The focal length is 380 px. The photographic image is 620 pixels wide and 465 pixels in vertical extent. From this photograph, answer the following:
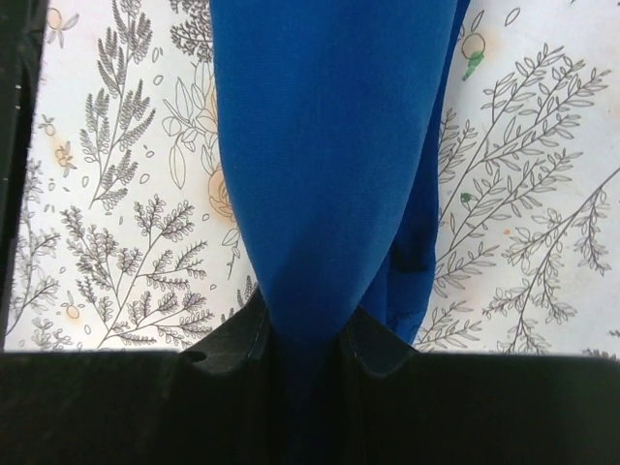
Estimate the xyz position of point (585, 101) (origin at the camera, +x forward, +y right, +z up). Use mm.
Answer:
(133, 97, 48)

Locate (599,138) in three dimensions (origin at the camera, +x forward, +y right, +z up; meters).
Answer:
(0.135, 0.104, 0.035)

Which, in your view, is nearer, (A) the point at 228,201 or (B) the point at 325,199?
(B) the point at 325,199

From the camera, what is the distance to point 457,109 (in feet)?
0.472

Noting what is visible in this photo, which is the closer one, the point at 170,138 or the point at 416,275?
the point at 416,275

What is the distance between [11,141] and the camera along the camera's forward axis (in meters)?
0.205

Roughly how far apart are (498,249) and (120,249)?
188 millimetres

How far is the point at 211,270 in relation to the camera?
19.5 centimetres

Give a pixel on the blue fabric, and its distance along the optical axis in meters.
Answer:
(329,145), 0.090 meters

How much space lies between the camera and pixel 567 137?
5.41 inches

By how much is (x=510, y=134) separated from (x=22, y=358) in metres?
0.156

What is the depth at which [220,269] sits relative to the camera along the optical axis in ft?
0.636

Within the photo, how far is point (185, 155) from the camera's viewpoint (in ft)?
0.587

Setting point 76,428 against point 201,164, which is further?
point 201,164

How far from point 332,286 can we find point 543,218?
0.104 m

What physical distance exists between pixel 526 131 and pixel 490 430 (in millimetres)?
132

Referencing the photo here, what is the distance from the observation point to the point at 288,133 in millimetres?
93

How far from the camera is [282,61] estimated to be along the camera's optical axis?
9.2 centimetres
